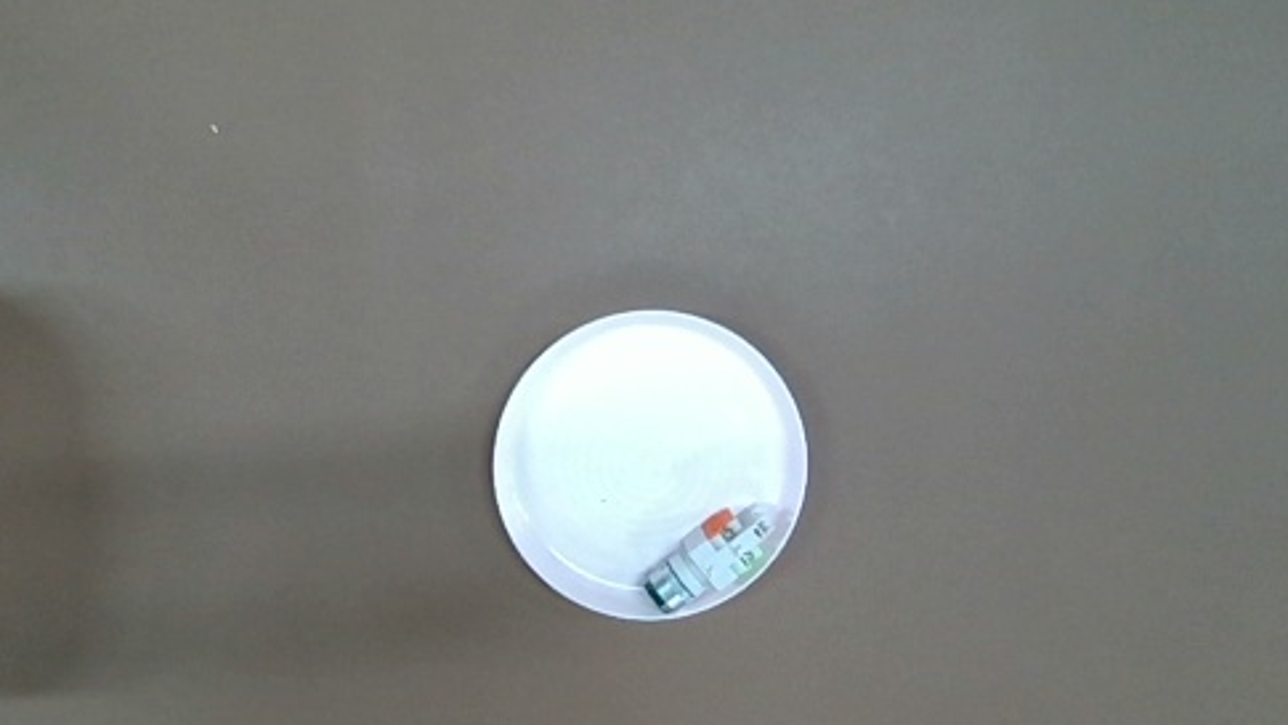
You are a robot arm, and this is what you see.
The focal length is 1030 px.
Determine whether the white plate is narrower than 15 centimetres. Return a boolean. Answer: false
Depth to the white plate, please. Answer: 61.5 centimetres
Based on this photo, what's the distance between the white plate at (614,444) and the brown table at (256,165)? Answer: 26.4 centimetres
